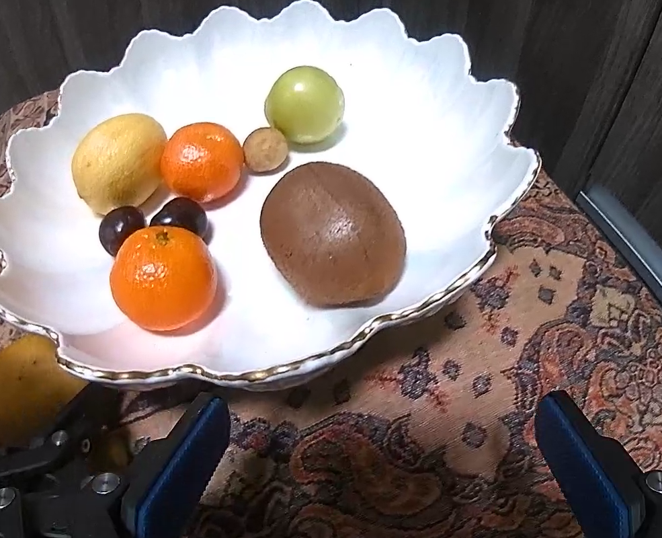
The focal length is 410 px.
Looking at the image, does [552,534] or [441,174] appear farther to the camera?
[441,174]

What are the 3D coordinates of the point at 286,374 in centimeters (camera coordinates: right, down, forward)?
(-1.1, 2.6, 10.2)

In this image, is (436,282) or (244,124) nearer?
(436,282)

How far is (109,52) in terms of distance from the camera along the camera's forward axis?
1.359 feet

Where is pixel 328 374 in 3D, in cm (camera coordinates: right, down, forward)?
(-0.1, 4.5, 17.2)

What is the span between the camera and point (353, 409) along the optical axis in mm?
163

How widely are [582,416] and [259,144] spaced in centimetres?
20.2

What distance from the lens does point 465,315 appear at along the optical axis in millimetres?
185

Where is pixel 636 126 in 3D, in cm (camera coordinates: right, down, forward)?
(23.5, -11.6, 24.7)

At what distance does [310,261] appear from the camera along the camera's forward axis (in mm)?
157

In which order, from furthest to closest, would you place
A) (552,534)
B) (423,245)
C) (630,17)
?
1. (630,17)
2. (423,245)
3. (552,534)

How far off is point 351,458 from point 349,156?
0.560 ft

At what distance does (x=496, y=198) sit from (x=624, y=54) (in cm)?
21.5

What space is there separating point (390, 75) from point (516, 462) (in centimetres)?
23.6

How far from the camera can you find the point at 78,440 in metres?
0.121

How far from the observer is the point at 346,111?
26.5cm

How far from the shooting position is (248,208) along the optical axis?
22.5 cm

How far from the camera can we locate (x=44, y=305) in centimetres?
14.6

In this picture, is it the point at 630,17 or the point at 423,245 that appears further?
the point at 630,17

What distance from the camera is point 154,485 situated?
0.072m

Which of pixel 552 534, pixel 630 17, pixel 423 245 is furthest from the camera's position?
pixel 630 17

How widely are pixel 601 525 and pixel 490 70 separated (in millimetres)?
427

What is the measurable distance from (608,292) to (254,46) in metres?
0.287
